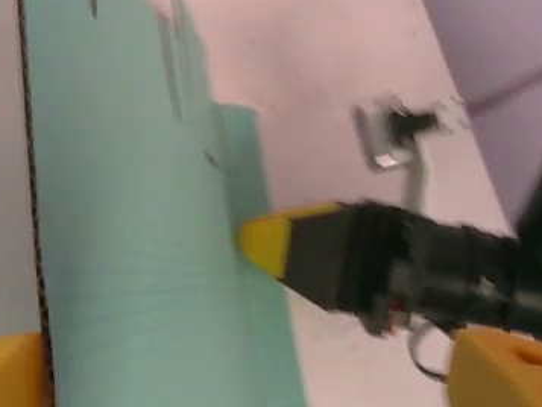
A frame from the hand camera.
From where the picture was taken, the point at [398, 158] is about 328 mm away.
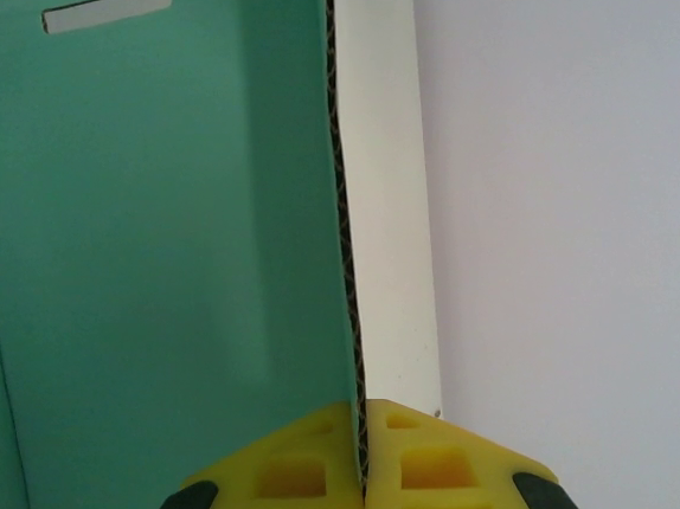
From where the picture was taken, the point at [399, 487] is about 63 mm away.
